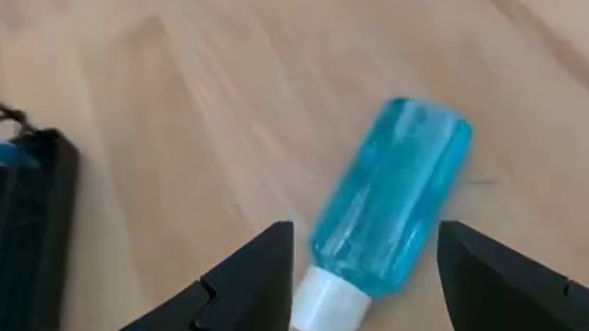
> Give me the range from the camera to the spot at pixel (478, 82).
Looks like 18.6 centimeters.
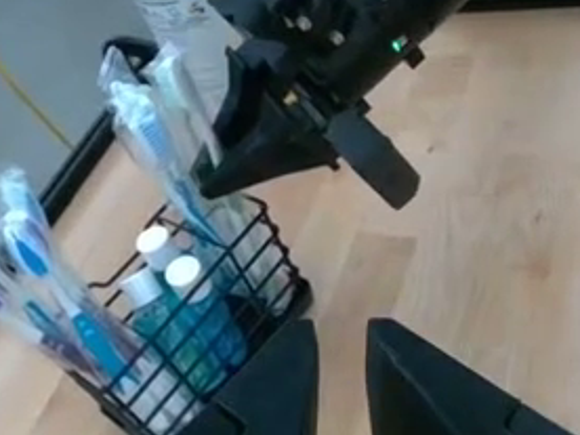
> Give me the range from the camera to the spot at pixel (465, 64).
Looks like 61.7 centimeters.
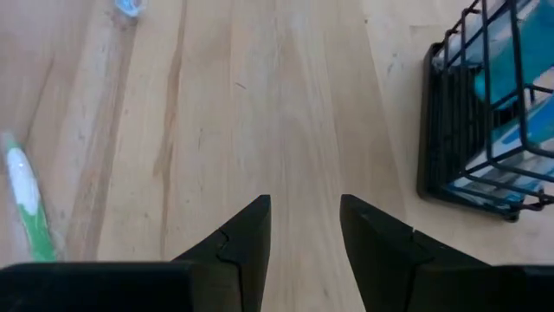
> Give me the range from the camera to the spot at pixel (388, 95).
Looks like 26.1 centimeters.
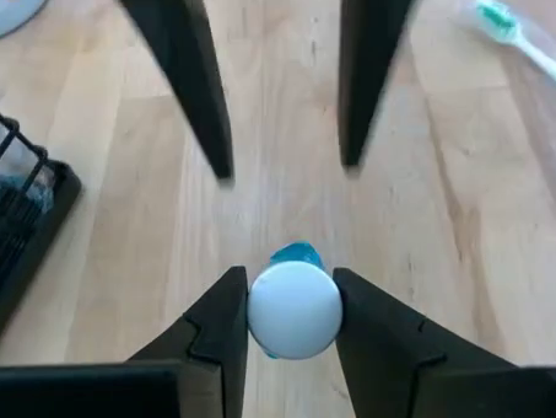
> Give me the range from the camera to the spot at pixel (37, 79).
Looks like 27.5 centimeters.
